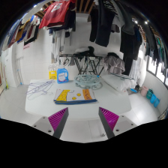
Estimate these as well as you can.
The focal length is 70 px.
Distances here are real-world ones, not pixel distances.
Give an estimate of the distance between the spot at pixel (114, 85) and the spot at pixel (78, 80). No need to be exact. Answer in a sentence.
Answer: The segment joining the spot at pixel (114, 85) and the spot at pixel (78, 80) has a length of 0.45 meters.
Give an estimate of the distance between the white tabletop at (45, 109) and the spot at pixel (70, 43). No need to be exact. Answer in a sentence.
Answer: The segment joining the white tabletop at (45, 109) and the spot at pixel (70, 43) has a length of 1.68 meters.
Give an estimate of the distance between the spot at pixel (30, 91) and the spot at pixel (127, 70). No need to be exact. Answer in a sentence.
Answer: The segment joining the spot at pixel (30, 91) and the spot at pixel (127, 70) has a length of 1.95 meters.
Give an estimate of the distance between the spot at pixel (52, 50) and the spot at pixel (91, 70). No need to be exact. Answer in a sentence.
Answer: The segment joining the spot at pixel (52, 50) and the spot at pixel (91, 70) has a length of 1.25 meters.
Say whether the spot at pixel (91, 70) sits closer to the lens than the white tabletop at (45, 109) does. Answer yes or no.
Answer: No.
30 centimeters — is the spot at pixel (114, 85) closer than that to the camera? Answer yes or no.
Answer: No.
